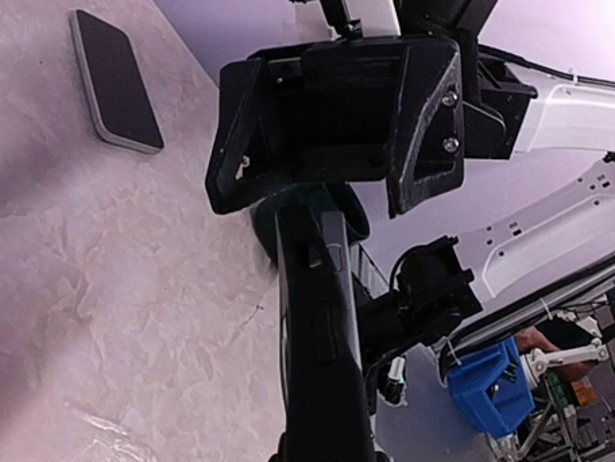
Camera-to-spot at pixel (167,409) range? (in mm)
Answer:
259 millimetres
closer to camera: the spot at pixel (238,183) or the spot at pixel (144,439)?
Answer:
The spot at pixel (238,183)
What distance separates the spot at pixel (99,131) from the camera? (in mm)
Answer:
319 millimetres
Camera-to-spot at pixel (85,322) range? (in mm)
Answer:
240 millimetres
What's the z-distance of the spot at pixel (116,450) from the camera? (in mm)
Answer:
213 millimetres
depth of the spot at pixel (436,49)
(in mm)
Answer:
186 millimetres
